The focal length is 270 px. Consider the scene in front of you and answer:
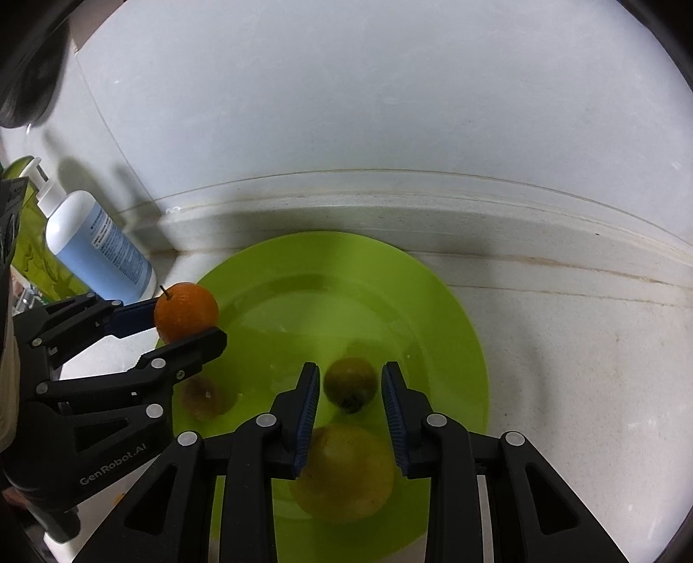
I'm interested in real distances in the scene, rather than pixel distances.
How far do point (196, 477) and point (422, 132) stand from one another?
7.24 inches

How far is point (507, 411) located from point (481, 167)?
0.508ft

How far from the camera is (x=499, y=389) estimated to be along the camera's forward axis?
14.1cm

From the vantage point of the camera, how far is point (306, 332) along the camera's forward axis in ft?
0.560

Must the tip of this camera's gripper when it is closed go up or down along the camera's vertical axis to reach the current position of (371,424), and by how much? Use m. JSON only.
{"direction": "down", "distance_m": 0.033}

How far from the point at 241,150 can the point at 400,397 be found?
0.178 m

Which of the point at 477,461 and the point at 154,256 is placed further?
the point at 154,256

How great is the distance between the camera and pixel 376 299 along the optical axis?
6.72 inches

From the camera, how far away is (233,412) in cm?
14.8

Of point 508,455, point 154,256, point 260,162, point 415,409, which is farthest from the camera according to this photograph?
point 154,256

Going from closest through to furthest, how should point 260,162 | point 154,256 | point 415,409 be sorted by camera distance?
1. point 415,409
2. point 260,162
3. point 154,256

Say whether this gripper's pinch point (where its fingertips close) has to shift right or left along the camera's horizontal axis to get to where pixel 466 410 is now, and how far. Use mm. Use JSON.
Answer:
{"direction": "right", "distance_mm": 60}

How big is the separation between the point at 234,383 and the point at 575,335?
248mm

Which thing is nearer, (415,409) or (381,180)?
(415,409)

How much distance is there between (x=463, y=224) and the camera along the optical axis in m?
0.169

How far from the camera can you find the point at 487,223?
0.164 m

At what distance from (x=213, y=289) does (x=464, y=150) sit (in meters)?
0.199

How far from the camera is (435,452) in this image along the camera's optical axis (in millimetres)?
63

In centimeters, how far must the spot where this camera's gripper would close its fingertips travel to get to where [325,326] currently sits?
4.9

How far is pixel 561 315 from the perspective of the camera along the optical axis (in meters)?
0.157

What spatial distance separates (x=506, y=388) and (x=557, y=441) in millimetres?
57

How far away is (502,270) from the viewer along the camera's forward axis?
0.184 metres

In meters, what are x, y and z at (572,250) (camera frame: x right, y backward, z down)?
(0.183, -0.161, -0.040)

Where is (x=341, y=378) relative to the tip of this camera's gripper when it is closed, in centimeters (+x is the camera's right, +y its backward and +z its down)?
(-0.5, 1.4, -0.1)

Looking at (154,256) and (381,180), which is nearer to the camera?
(381,180)

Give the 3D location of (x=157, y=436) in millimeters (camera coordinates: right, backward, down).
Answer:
(-65, -63, 47)

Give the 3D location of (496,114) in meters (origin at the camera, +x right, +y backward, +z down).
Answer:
(0.083, -0.108, -0.104)
